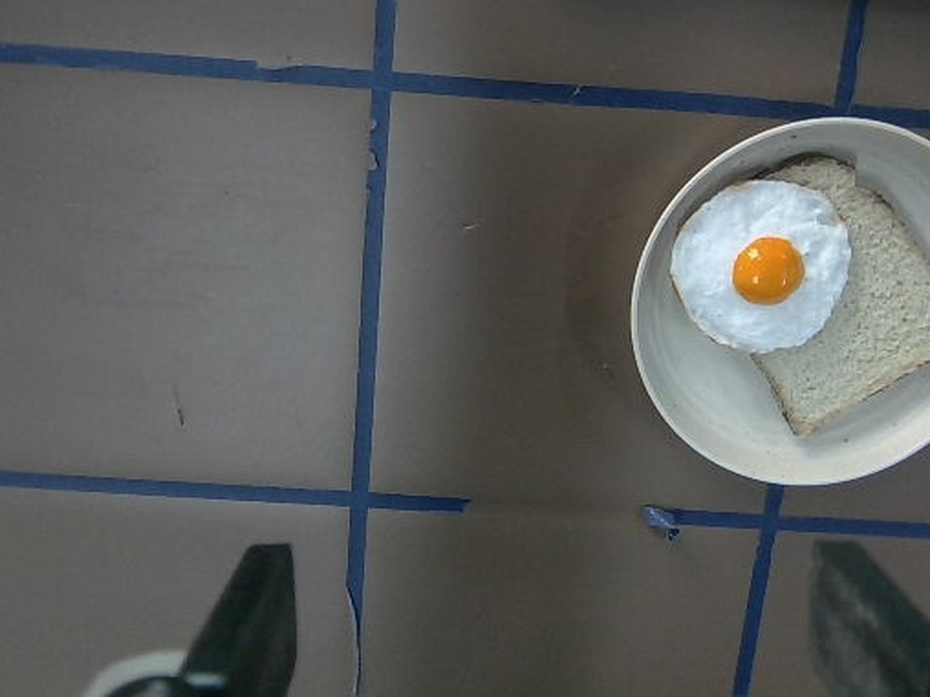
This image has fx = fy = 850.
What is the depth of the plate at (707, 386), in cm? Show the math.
Real size: about 20.3 cm
Opposite edges: (821, 119), (821, 483)
Size in the image = 483 - 119 = 364 px
Depth = focal length * real size / size in the image = 850 * 20.3 / 364 = 47.4 cm
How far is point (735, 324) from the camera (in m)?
0.44
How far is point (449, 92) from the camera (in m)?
0.44
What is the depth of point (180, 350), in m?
0.47
